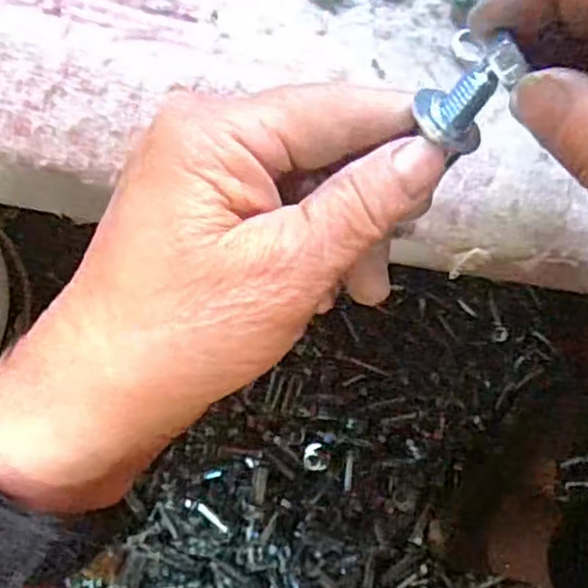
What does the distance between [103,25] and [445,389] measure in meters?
0.545

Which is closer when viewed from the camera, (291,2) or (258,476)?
(291,2)

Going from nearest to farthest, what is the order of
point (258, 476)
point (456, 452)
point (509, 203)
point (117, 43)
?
point (117, 43) < point (509, 203) < point (258, 476) < point (456, 452)

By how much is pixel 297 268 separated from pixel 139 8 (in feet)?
0.396

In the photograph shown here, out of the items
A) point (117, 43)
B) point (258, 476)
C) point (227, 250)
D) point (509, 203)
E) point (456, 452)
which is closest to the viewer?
point (227, 250)

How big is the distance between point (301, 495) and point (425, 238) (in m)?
0.392

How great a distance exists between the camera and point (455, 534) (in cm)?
70.2

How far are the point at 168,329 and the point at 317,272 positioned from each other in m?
0.037

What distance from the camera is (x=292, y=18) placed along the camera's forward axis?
0.798ft

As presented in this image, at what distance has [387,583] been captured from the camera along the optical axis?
661 mm

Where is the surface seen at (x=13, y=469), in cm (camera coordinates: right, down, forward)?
(-6.3, 3.9, 15.4)

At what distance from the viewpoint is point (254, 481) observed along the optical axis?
0.573 metres

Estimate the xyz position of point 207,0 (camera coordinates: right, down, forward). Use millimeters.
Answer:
(-29, -97, 238)

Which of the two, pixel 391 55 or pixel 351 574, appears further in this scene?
pixel 351 574

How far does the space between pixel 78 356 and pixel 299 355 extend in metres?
0.465

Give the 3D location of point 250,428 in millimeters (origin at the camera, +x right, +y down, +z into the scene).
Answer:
(-38, 117, 600)

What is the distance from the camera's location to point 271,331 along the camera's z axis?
0.162 m

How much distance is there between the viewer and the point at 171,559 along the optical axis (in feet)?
1.962

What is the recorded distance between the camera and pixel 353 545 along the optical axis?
612mm

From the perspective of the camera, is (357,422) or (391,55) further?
(357,422)

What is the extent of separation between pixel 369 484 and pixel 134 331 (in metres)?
0.505

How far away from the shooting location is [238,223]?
16.0 centimetres

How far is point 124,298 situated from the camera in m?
0.154
